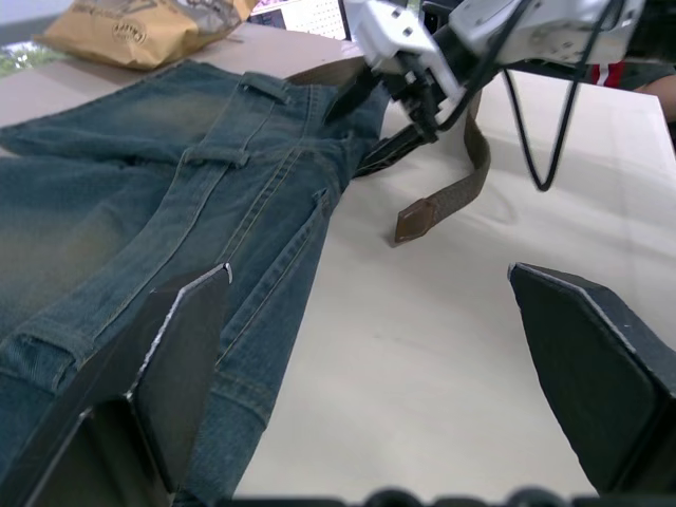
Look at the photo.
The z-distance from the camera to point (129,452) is 6.0 centimetres.
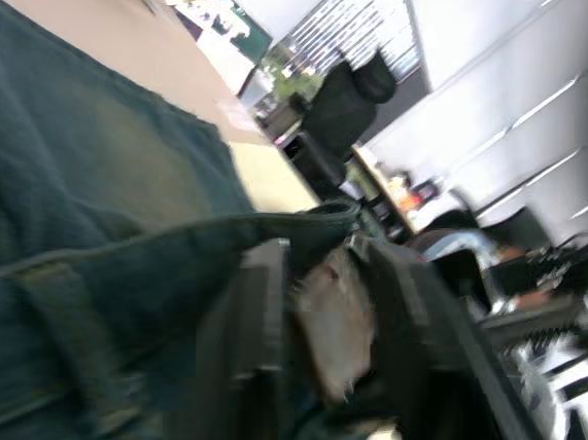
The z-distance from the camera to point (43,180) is 17.9 centimetres.
